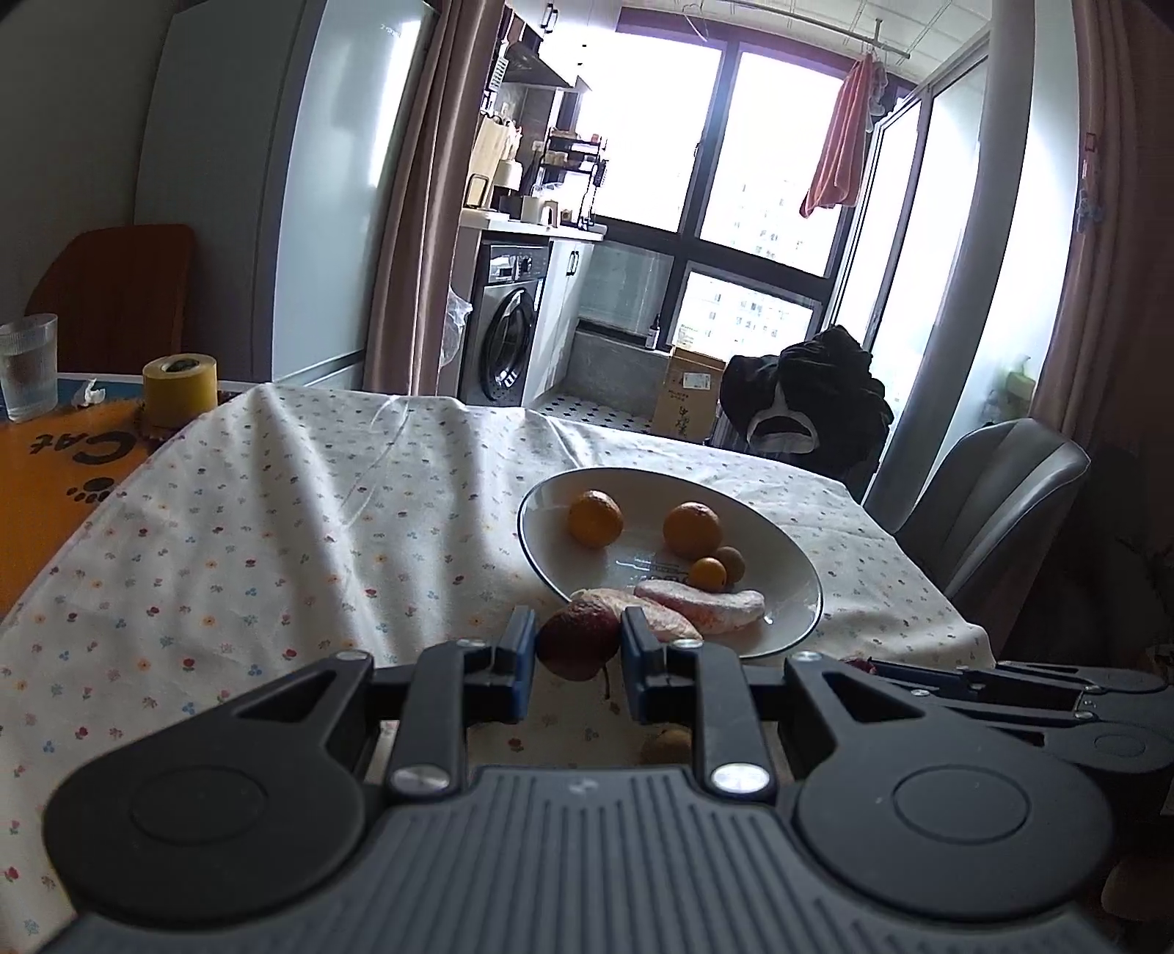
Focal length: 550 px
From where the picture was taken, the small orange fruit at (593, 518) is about 37.4 cm away.
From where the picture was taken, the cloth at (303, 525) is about 32.6 cm away.
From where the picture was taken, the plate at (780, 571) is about 37.5 cm away.
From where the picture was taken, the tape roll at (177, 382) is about 39.9 cm away.
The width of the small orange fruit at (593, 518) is 3.9 cm.
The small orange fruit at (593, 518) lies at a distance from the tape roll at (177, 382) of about 40.2 cm.
